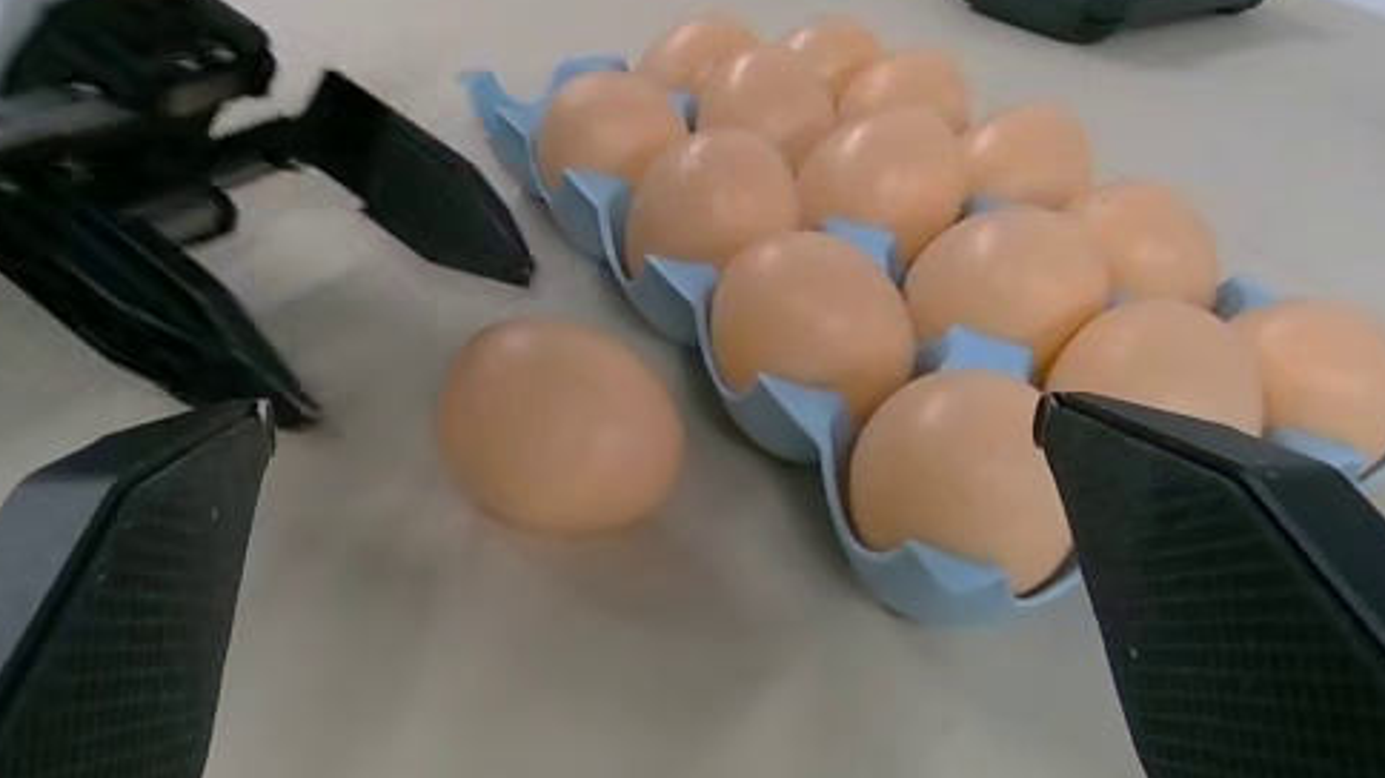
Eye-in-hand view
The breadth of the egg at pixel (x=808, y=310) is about 4 cm.
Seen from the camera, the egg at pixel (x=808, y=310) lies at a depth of 23 cm.
